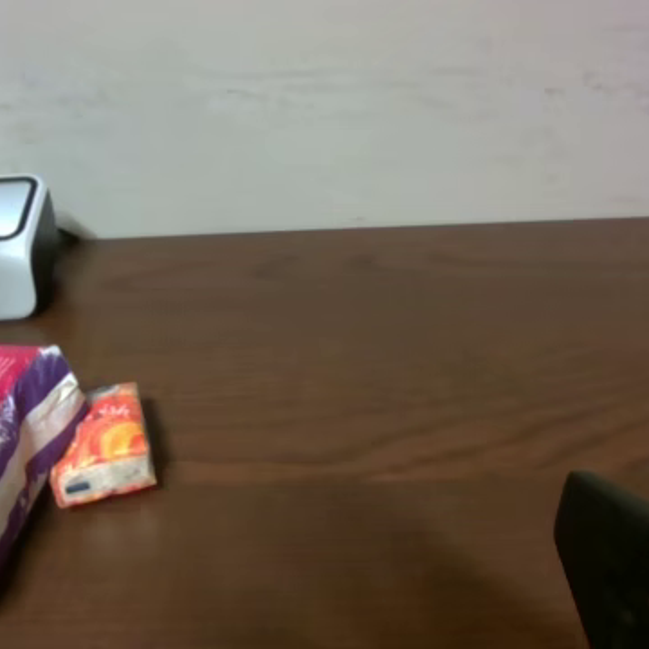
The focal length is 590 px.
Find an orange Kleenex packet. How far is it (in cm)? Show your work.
Position in the image: (105, 469)
Edge pixels: (88, 411), (106, 496)
Size in the image = √((106 - 88)² + (496 - 411)²) = 87 px
Actual size ≈ 4.6 cm
Distance from the camera = focal length × actual size / size in the image = 590 × 4.6 / 87 = 31.2 cm
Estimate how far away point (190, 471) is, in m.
0.33
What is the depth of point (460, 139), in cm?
56.0
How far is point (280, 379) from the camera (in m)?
0.40
